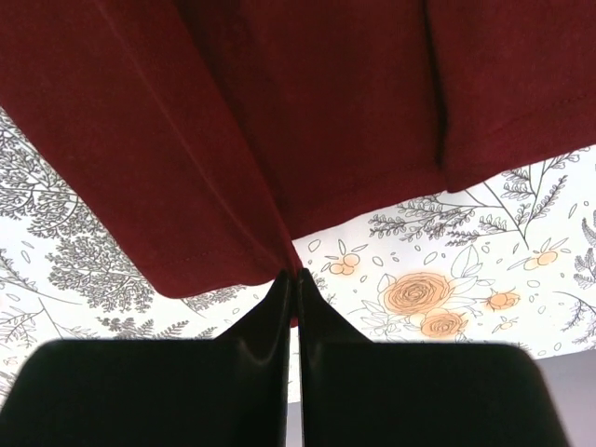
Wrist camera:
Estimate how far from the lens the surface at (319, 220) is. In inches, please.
6.4 inches
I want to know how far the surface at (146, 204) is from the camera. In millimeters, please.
154 millimeters
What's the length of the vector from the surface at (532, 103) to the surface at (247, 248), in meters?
0.127 meters
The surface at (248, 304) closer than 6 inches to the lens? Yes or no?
no
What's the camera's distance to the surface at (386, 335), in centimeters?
24.1 centimeters
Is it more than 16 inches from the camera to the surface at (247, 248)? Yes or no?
no
